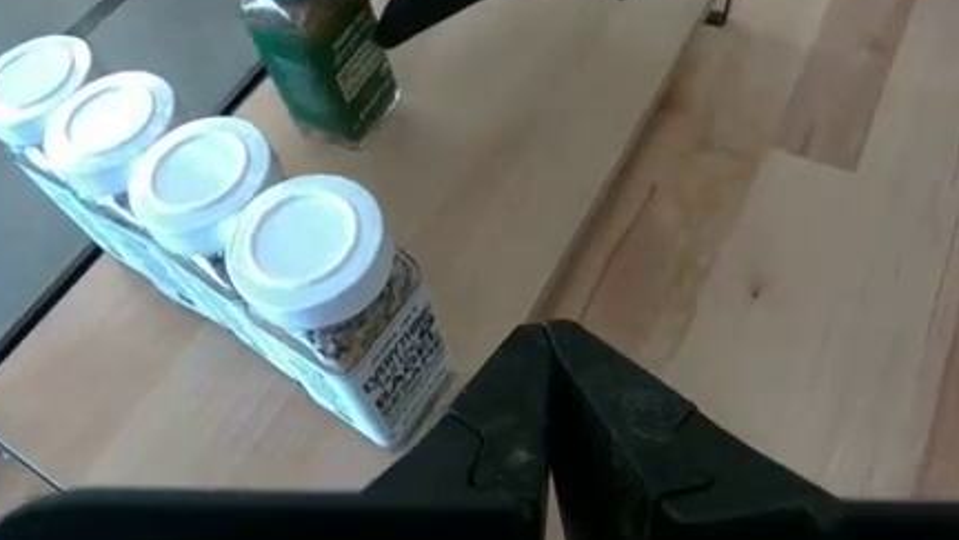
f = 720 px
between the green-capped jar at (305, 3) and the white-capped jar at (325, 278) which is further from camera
The green-capped jar
